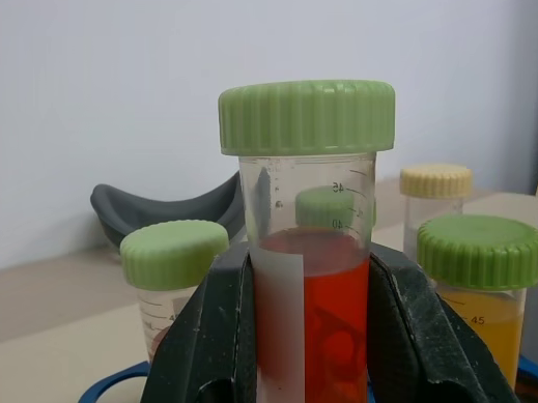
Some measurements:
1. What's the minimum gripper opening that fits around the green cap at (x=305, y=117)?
1.1 centimetres.
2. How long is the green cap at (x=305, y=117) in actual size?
3.0 centimetres.
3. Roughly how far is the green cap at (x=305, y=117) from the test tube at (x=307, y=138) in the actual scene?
0.3 centimetres.
